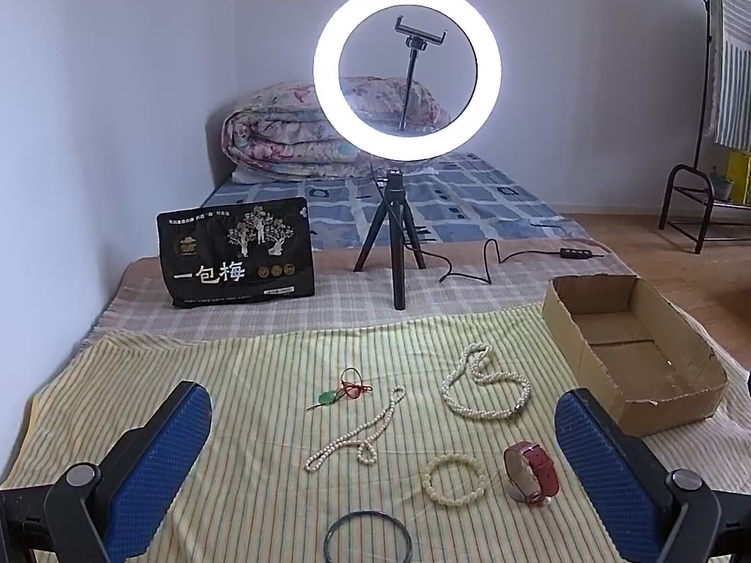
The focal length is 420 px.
Input: If this image were shown on a transparent display and viewed from its front, is the red-strap watch to the right or left of the red-and-green charm?
Output: right
Input: If a camera held a short fixed distance away must tile images to capture a whole object, which of the red-strap watch or the black printed bag seen at (235, 252) would need fewer tiles?
Output: the red-strap watch
Input: If the length of the black printed bag seen at (235, 252) is found by multiplying the length of the red-strap watch by some factor, would a factor smaller than 1 be wrong?
Output: yes
Input: Swinging the camera left or right: which one points it more at the red-strap watch?
Output: right
